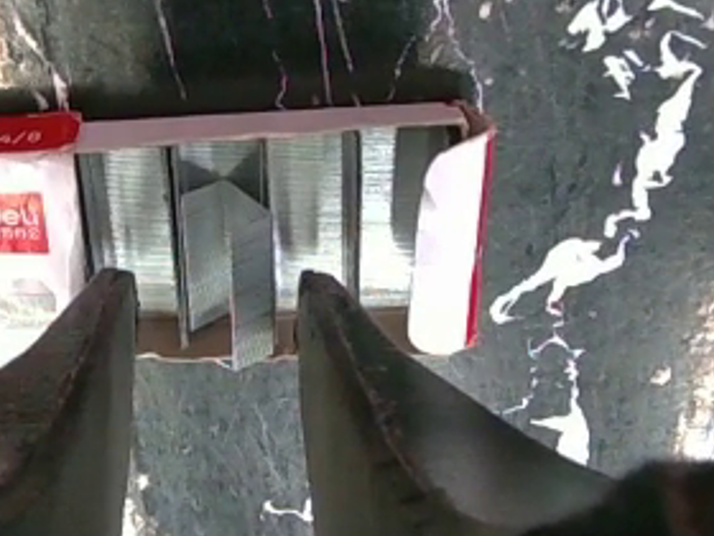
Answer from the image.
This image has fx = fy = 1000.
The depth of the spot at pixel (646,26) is 6 inches.
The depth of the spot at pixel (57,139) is 5 inches.
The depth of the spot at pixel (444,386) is 4 inches.
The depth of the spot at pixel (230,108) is 6 inches.
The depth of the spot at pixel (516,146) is 6 inches.
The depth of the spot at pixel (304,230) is 6 inches.
